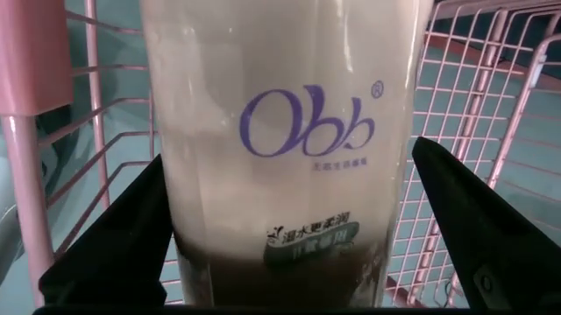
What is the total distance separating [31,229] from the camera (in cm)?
9.0

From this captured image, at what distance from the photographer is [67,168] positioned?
0.721m

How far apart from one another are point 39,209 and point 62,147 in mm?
702

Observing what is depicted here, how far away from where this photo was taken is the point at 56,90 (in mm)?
95

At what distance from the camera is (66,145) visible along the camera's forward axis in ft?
2.282

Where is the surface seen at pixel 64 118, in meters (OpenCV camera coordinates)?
(-0.503, -0.092, 0.663)

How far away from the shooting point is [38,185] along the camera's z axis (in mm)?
88

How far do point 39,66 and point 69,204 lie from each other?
85.1 centimetres

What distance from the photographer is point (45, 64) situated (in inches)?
3.40

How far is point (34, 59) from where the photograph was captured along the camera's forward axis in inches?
3.20

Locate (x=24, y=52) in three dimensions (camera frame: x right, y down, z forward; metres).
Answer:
(-0.070, -0.029, 0.078)

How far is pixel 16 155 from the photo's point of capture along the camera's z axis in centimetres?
8.2

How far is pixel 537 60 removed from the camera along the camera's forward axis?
30.4 centimetres

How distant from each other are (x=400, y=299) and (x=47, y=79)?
18.82 inches

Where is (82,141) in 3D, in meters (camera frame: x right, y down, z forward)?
(-0.496, -0.041, 0.717)
